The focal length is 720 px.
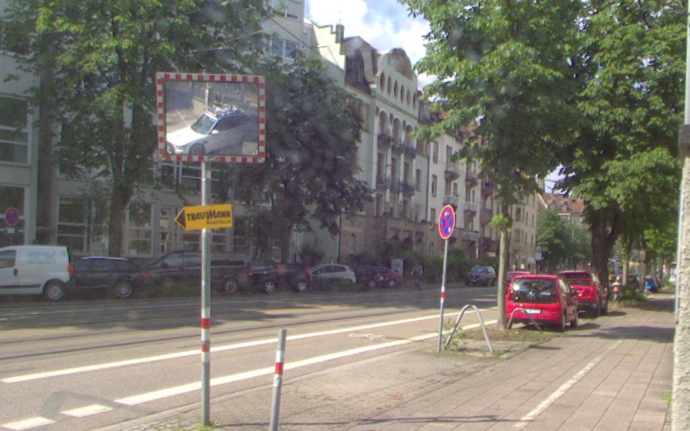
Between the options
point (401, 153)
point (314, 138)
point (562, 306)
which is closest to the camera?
point (562, 306)

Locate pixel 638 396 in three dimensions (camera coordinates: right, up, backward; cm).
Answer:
(355, -211, -853)

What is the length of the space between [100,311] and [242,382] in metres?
10.6

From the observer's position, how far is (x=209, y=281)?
29151mm

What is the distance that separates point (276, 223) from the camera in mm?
46230

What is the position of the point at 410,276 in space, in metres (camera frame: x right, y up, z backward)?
(5.03, -4.55, -55.22)

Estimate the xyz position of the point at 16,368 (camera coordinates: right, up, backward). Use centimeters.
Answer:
(-425, -191, -928)

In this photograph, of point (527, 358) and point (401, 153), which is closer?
point (527, 358)

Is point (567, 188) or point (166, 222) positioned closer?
point (567, 188)

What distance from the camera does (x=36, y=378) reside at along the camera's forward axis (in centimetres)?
875

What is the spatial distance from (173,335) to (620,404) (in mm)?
8747

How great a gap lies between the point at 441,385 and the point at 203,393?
3.03 metres

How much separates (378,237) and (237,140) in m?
50.1

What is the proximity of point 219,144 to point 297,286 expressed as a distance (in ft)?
84.1

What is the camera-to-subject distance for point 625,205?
26.9 m

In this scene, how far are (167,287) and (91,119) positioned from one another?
28.4ft

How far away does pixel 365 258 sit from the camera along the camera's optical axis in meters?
56.8

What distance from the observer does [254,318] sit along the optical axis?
18.6 metres

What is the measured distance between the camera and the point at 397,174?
6766 centimetres

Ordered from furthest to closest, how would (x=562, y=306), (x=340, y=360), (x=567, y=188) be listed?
(x=567, y=188) > (x=562, y=306) > (x=340, y=360)

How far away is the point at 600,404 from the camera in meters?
7.90

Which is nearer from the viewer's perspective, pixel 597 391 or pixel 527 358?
pixel 597 391

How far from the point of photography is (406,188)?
70285 mm
